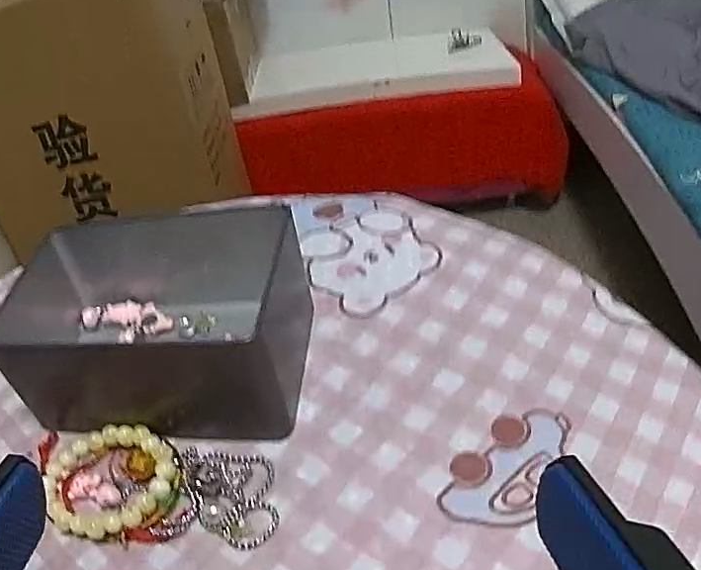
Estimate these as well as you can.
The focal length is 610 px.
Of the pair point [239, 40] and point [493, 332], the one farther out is point [239, 40].
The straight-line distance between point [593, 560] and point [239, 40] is 140.9 centimetres.
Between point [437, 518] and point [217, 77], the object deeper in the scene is point [217, 77].
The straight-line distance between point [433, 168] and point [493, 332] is 115.8 centimetres.
